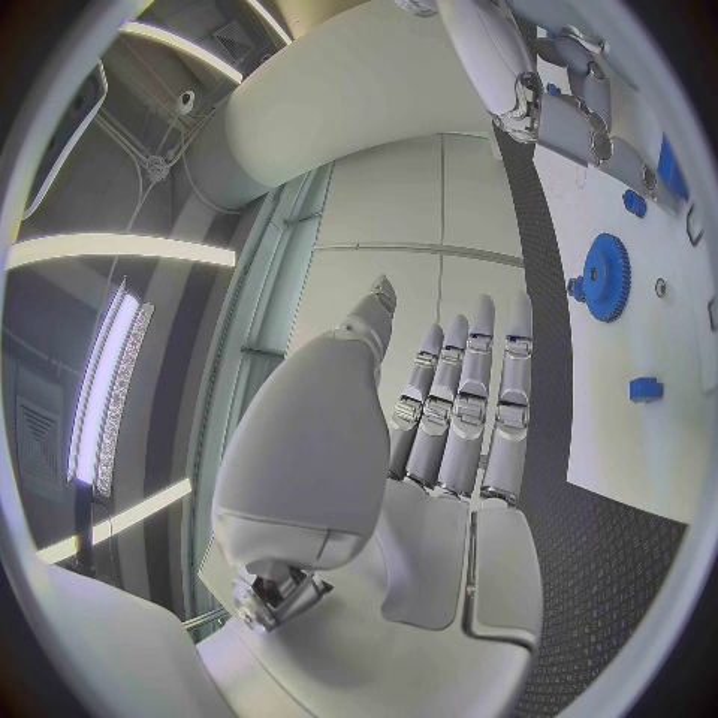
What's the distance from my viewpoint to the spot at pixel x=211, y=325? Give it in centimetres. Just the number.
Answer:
154.3
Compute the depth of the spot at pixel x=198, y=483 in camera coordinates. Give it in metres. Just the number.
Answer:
1.433
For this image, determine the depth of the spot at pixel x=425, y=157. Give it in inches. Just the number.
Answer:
44.3
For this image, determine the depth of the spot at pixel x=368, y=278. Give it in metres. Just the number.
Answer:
1.095
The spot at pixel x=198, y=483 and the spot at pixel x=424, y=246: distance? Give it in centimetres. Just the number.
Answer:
243.5
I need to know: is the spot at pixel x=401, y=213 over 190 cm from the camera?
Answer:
no
